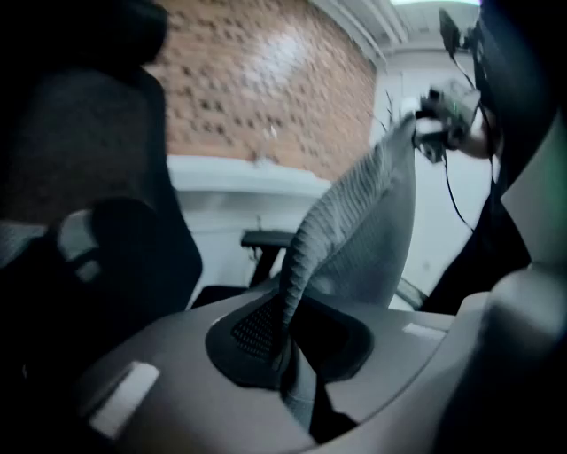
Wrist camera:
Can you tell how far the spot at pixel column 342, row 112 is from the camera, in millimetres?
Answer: roughly 1048 mm
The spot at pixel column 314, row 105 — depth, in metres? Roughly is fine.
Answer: roughly 0.88 m
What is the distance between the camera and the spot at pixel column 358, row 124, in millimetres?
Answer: roughly 1228 mm
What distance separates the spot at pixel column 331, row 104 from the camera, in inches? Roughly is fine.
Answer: roughly 37 in
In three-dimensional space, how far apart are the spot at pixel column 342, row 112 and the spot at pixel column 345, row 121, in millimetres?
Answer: roughly 108 mm
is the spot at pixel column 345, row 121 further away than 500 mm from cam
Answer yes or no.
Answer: yes
